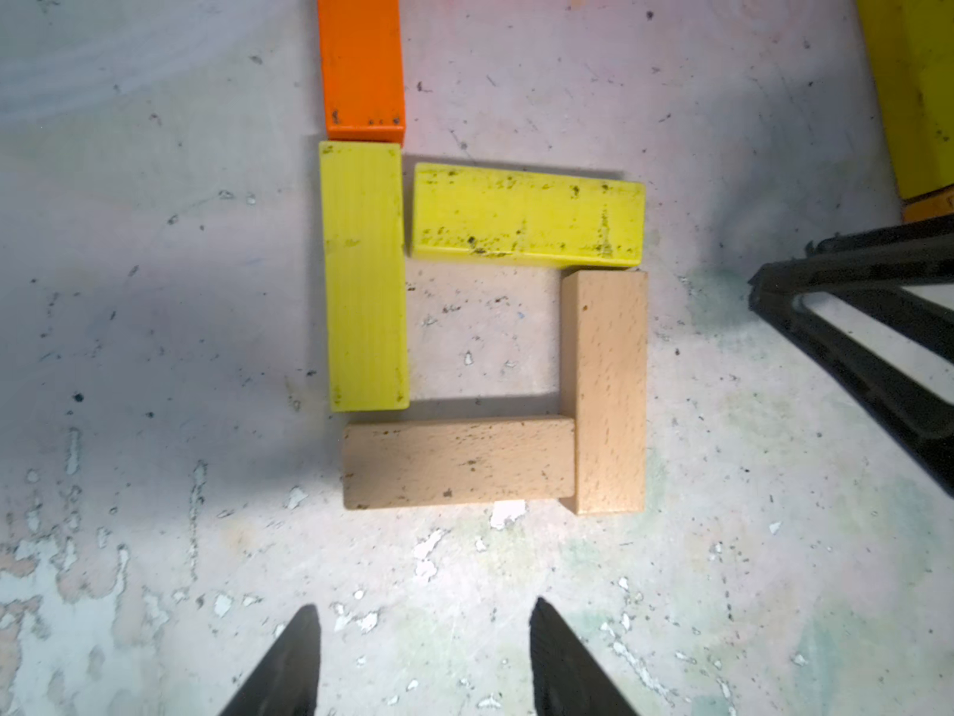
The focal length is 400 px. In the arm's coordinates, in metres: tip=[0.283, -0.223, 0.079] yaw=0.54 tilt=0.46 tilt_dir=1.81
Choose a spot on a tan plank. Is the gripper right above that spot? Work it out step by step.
Tan plank: pixel (427, 460)
Spot straight below the gripper: (401, 509)
Error right in the image ≈ 0.008 m
Error up in the image ≈ 0.022 m
Image right, in the arm's axes = (cos(yaw), sin(yaw)) = (cos(0.54), sin(0.54)) = (0.858, 0.514)
Image up, in the arm's axes = (-sin(yaw), cos(yaw)) = (-0.514, 0.858)
Move = error right × image right + error up × image up = 0.008 × (0.858, 0.514) + 0.022 × (-0.514, 0.858) = (-0.004, 0.023) m
Goal = tip + move = (0.283, -0.223) + (-0.004, 0.023) = (0.279, -0.200) m
Distance to move = √((-0.004)² + 0.023²) = 0.023 m
Lined up (within 0.02 m)? 0.023 ≥ 0.02, so no
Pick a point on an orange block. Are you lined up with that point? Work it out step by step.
Orange block: pixel (359, 25)
Spot straight below the gripper: (401, 509)
Error right in the image ≈ -0.014 m
Error up in the image ≈ 0.163 m
Image right, in the arm's axes = (cos(yaw), sin(yaw)) = (cos(0.54), sin(0.54)) = (0.858, 0.514)
Image up, in the arm's axes = (-sin(yaw), cos(yaw)) = (-0.514, 0.858)
Move = error right × image right + error up × image up = -0.014 × (0.858, 0.514) + 0.163 × (-0.514, 0.858) = (-0.096, 0.133) m
Goal = tip + move = (0.283, -0.223) + (-0.096, 0.133) = (0.187, -0.090) m
Distance to move = √((-0.096)² + 0.133²) = 0.164 m
Lined up (within 0.02 m)? 0.164 ≥ 0.02, so no
